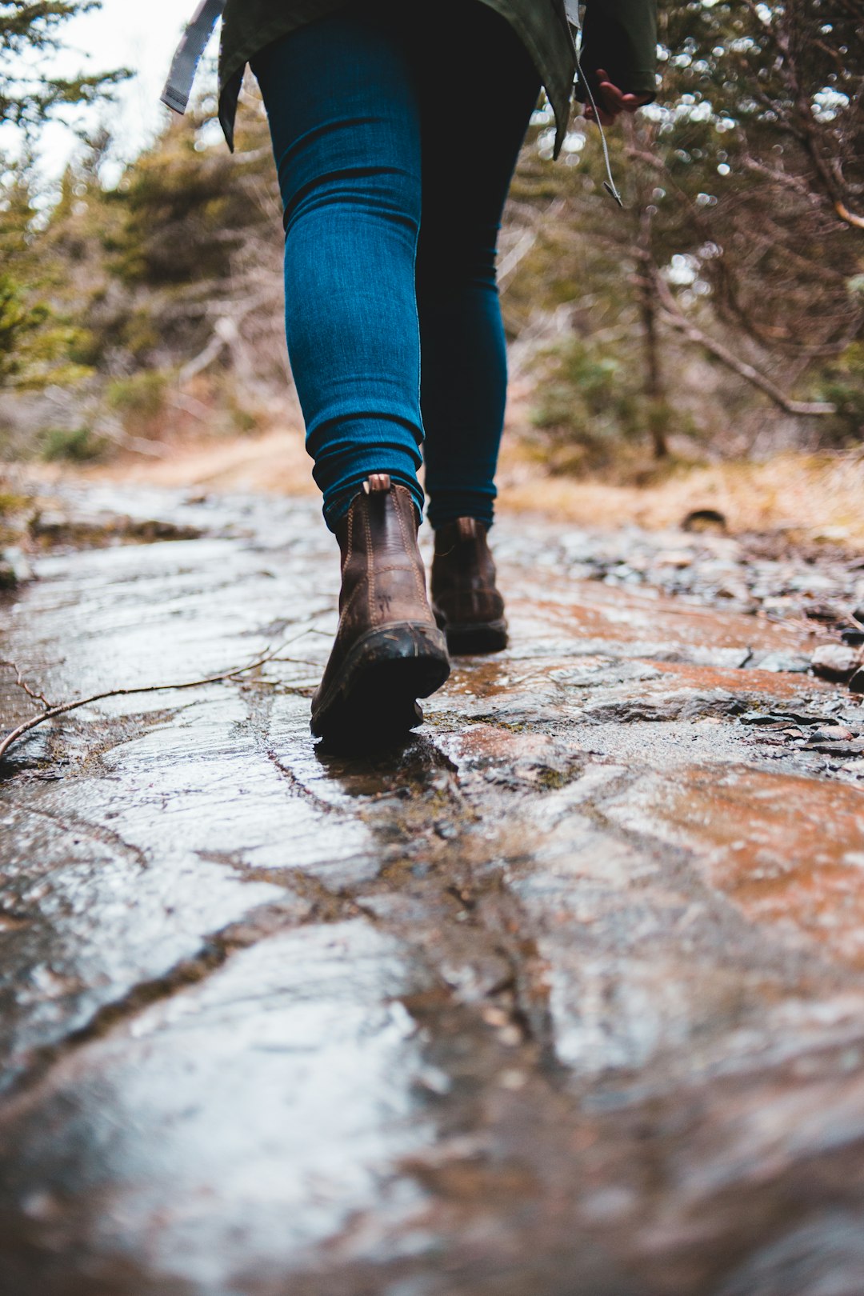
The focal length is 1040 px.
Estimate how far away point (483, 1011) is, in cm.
66.5
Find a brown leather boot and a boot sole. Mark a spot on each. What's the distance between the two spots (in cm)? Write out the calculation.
Brown leather boot: pixel (380, 624), depth ~ 98.7 cm
Boot sole: pixel (382, 686), depth ~ 99.6 cm
Difference in the image plane ~ 6.0 cm
Depth difference = 99.6 - 98.7 = 0.9 cm
Total distance = sqrt(difference in the image plane**2 + depth difference**2) = sqrt(6.0**2 + 0.9**2) = 6.1 cm
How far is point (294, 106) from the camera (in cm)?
104.0
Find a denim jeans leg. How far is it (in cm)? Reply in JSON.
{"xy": [350, 245], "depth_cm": 103.2}
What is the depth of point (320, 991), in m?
0.690
